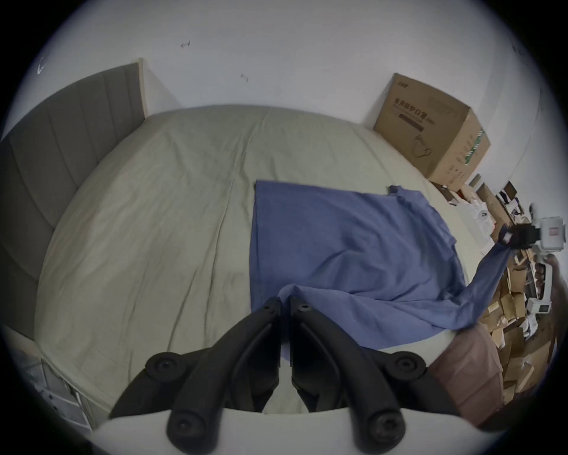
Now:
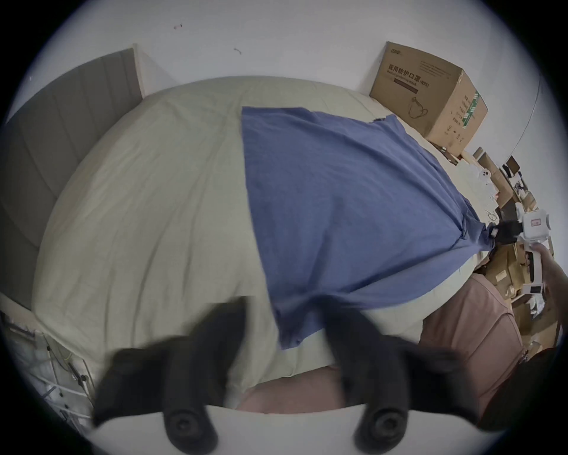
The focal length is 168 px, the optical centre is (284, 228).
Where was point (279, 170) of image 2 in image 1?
[286, 259]
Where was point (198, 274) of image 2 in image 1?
hidden
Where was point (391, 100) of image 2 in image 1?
[395, 136]
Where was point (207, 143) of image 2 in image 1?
[210, 212]
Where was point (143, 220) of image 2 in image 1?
[153, 306]
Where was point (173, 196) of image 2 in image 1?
[181, 284]
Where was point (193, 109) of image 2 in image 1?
[196, 153]
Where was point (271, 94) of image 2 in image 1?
[277, 138]
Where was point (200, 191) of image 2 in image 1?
[208, 283]
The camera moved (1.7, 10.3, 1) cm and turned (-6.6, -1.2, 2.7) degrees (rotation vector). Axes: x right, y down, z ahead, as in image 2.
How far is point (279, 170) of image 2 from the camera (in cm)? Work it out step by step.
In image 1: (286, 259)
Lens distortion: small
With the camera's turn undone = (286, 259) rotated by (6.6, 1.2, -2.7) degrees = (290, 239)
Disparity in y = 239 - 170 = 69 px
Pixels from centre = 239 - 228 = 11 px
Depth = (focal length * move down - pixels from centre * move ahead) / disparity = (168 * 10.3 - 11 * 1) / 69 = (1730.4 - 11) / 69 = 1719.4 / 69 = 24.9 cm
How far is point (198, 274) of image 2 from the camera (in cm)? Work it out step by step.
In image 1: hidden, so can't triangulate
Estimated depth ≈ 15.0 cm
